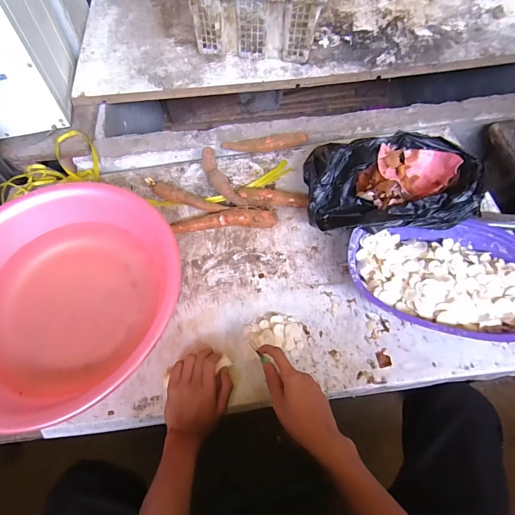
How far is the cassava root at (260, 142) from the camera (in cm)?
78.9
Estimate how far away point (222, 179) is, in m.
0.727
